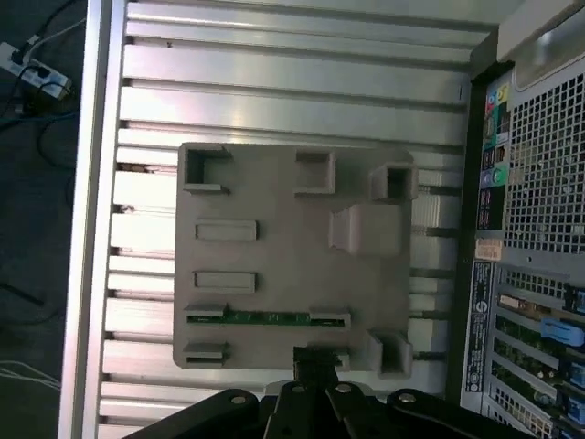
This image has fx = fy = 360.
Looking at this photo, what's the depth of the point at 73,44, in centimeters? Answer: Approximately 117.4cm.
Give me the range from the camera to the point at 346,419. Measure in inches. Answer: The camera is 3.9in from the point at 346,419.
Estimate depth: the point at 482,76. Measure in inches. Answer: 12.2in or so.
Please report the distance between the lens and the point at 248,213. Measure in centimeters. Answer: Roughly 33.1cm from the viewpoint.
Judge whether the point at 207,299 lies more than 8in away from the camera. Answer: Yep
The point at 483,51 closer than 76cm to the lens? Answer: Yep
